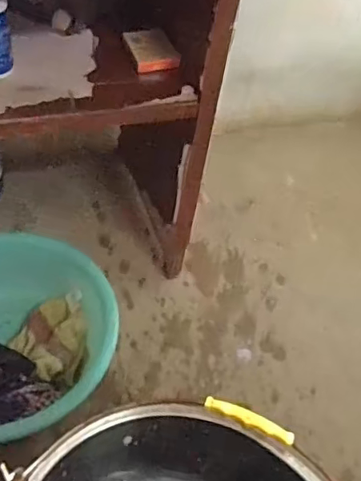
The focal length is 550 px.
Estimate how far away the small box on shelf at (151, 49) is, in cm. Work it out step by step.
Edges: (129, 52), (178, 52)
Physical size ≈ 7.7 cm
Apparent size = 178 - 129 = 49 px
Distance from the camera = focal length · physical size / apparent size = 550 · 7.7 / 49 = 86.4 cm
